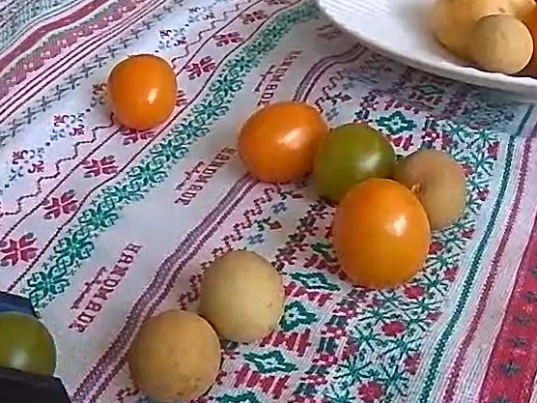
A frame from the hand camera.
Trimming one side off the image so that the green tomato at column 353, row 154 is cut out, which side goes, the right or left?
right
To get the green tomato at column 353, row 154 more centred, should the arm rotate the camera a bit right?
yes
